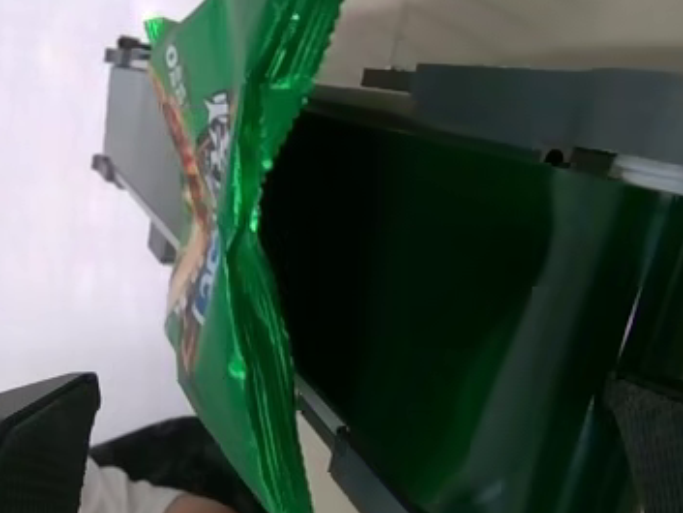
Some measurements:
Determine the additional camera distance of the spot at pixel (190, 484) over the spot at pixel (558, 444). Measure in inches. Roughly 27.6 inches
Determine the additional camera distance of the spot at pixel (534, 368) over the spot at pixel (670, 463). Measure in inches. Roughly 1.1 inches
Determine the additional camera distance of the spot at pixel (136, 486) over the spot at pixel (552, 490). Measure in inches. Roughly 26.9 inches
